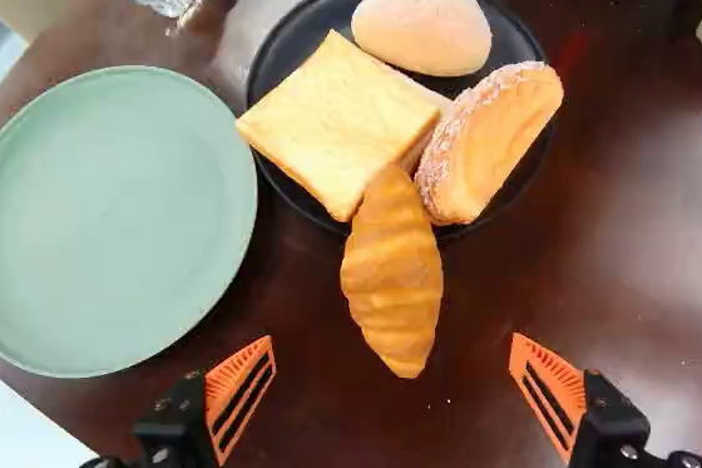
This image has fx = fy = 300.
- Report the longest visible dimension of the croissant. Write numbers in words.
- Fourteen centimetres
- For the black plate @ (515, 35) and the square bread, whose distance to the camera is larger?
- The black plate
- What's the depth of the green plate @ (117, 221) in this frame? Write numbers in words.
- Twenty-four centimetres
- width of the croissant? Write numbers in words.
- Seven centimetres
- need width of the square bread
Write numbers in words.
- Twelve centimetres
